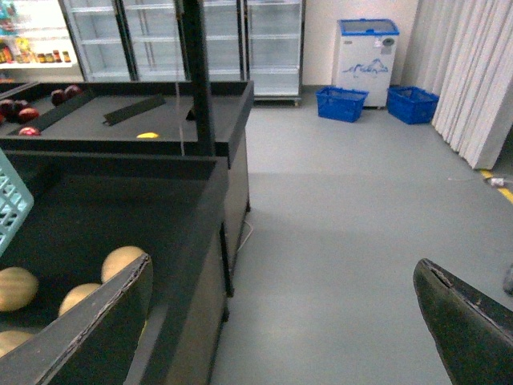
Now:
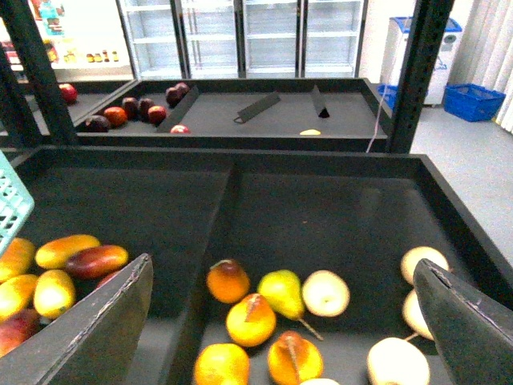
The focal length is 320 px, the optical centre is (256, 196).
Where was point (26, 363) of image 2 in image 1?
on the gripper
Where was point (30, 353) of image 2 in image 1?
on the gripper
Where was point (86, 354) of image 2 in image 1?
on the gripper
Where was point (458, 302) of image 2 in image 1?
on the gripper
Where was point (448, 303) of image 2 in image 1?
on the gripper
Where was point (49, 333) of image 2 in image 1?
on the gripper
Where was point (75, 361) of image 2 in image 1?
on the gripper
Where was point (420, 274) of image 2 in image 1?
on the gripper
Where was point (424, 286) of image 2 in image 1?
on the gripper
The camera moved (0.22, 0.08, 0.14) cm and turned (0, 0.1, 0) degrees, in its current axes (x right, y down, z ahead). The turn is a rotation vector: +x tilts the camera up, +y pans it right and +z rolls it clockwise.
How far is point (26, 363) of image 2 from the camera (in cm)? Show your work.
In image 1: it moves with the camera, so can't triangulate
Estimated depth ≈ 5.9 cm
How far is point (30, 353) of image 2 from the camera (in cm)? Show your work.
In image 1: it moves with the camera, so can't triangulate
Estimated depth ≈ 6.1 cm
